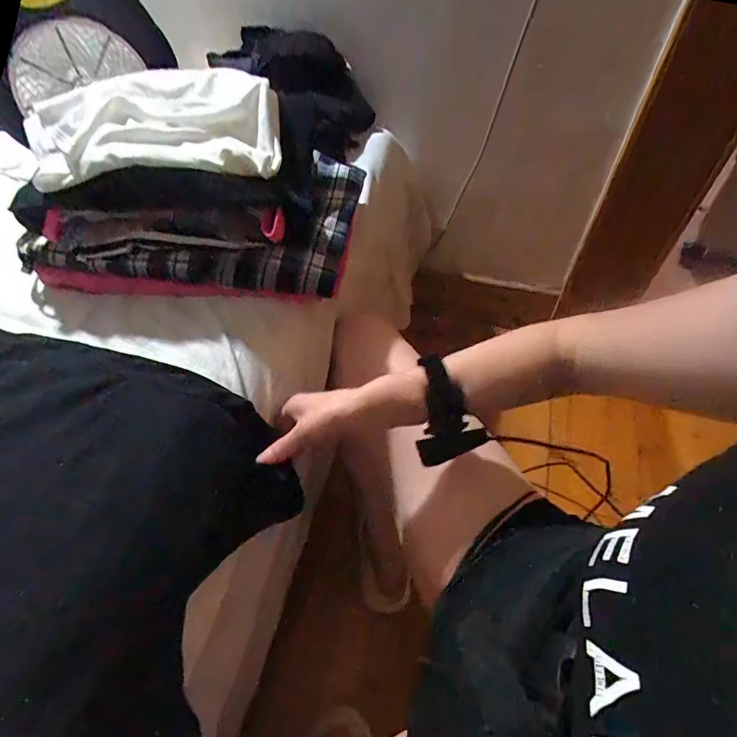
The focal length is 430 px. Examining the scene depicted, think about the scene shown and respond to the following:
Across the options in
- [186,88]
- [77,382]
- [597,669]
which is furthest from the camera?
[186,88]

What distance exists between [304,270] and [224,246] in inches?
3.64

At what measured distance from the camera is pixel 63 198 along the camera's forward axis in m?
0.438

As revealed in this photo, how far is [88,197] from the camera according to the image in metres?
0.442

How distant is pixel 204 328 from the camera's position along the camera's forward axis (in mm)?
479

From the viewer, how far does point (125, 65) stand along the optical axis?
23.60 inches

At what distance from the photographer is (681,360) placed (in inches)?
13.53

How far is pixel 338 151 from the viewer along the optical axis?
74.7 centimetres

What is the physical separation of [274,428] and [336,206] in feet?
0.915

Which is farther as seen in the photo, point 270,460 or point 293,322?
point 293,322

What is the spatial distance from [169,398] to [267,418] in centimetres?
10.0

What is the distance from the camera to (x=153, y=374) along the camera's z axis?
0.433 m

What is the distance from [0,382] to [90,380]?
89 mm

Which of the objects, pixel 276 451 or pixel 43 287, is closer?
pixel 276 451

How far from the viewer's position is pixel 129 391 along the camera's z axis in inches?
16.85

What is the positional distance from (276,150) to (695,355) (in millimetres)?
447

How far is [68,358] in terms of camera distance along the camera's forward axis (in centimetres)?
44.5

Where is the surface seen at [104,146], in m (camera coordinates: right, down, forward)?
(-0.256, -0.215, 0.417)

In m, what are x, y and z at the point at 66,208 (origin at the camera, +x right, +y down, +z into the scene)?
(-0.312, -0.166, 0.444)

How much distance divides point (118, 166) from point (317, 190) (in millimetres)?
214

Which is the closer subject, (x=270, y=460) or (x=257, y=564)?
(x=270, y=460)

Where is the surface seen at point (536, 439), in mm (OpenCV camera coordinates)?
(178, 75, 458)

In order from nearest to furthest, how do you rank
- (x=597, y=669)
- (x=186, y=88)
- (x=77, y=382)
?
(x=597, y=669) → (x=77, y=382) → (x=186, y=88)
